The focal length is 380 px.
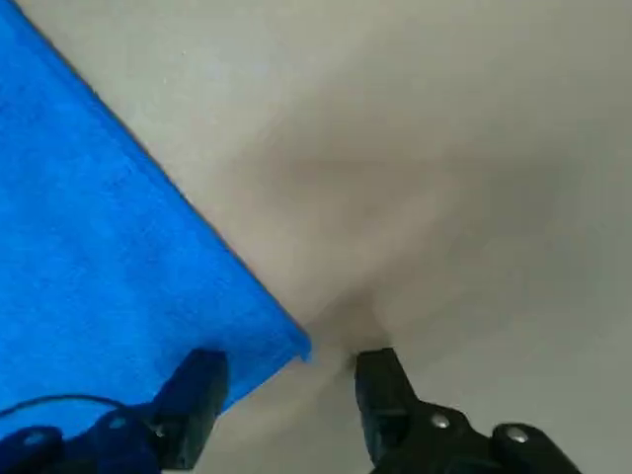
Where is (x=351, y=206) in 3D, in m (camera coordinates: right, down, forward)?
(0.012, -0.013, 0.143)

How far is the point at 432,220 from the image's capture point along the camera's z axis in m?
0.144

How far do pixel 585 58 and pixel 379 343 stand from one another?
0.126m

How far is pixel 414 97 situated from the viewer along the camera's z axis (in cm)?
13.1

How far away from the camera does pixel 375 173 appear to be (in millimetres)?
139

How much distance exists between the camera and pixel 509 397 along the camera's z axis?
16.8cm

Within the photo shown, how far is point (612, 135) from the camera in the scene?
0.443 ft

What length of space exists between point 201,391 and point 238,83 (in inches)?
3.99

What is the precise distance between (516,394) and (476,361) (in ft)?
0.087

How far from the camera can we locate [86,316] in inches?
6.08

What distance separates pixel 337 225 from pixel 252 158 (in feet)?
0.130

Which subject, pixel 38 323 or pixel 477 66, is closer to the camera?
pixel 477 66

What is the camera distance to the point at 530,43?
4.97 inches

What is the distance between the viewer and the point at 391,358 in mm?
146

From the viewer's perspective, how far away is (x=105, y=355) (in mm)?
160

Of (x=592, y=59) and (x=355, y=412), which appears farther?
(x=355, y=412)

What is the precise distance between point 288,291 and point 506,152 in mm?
96

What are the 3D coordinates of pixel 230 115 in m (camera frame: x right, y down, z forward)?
(-0.031, -0.044, 0.133)

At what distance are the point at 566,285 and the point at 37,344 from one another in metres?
0.218

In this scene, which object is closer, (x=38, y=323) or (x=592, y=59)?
(x=592, y=59)

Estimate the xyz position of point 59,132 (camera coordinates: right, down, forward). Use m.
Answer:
(-0.091, -0.038, 0.133)
